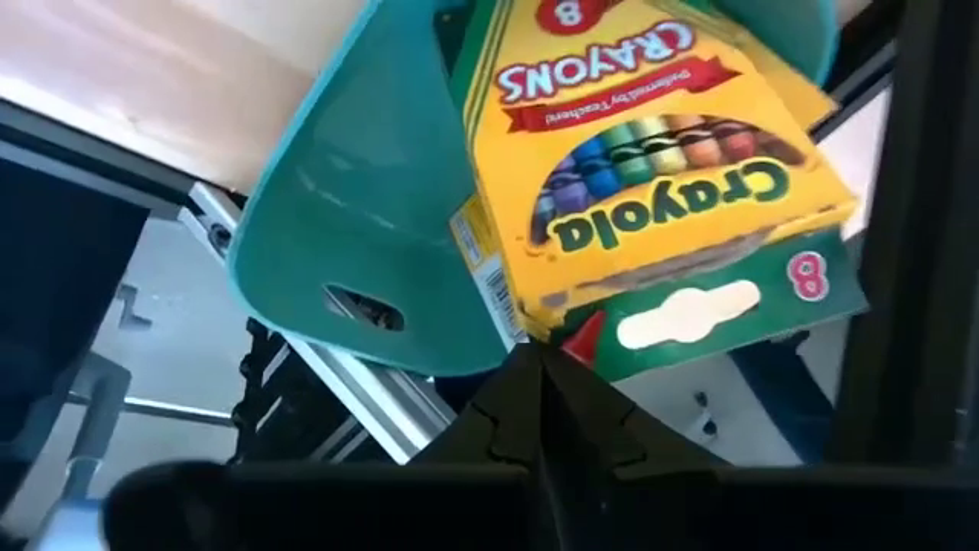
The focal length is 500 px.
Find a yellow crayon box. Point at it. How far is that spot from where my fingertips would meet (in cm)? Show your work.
Where the fingertips would meet: pixel (538, 364), depth ~ 10.9 cm
Yellow crayon box: pixel (650, 166), depth ~ 11.2 cm
Ahead = object depth - fingertip depth = 11.2 - 10.9 = 0.3 cm
Right of the fingertips ~ 2.6 cm
Down from the fingertips ~ -4.4 cm
Total distance = sqrt(ahead**2 + right**2 + down**2) = sqrt(0.3**2 + 2.6**2 + (-4.4)**2) = 5.1 cm
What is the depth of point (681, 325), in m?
0.11
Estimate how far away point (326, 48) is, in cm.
15.2
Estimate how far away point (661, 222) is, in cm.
10.8
